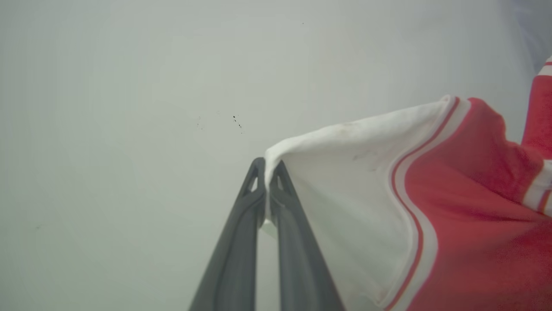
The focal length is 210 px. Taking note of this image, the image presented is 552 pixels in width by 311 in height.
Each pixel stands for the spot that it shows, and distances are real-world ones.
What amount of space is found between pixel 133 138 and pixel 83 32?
9.62 inches

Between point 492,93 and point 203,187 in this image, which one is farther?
point 492,93

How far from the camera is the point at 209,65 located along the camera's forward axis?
0.531 m

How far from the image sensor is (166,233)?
0.514m

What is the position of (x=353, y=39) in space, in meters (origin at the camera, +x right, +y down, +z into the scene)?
(0.215, -0.303, 0.586)

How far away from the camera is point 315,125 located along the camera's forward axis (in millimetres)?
570

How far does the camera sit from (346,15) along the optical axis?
0.581 meters

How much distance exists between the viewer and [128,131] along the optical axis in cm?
50.1

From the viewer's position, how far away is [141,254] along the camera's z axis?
504 mm

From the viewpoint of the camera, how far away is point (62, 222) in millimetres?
473

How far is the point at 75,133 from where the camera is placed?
46.1cm

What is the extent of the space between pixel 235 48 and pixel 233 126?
0.202 m

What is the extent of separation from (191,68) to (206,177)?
0.900ft

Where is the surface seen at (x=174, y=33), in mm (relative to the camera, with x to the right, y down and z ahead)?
(-245, -277, 499)

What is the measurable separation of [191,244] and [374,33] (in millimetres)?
756

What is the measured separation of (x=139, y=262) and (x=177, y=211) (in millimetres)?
156

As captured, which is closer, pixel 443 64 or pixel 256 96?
pixel 256 96

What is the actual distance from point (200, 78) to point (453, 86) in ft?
2.436

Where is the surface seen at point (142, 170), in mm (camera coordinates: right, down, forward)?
(-325, 54, 505)

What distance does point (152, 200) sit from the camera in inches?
20.01
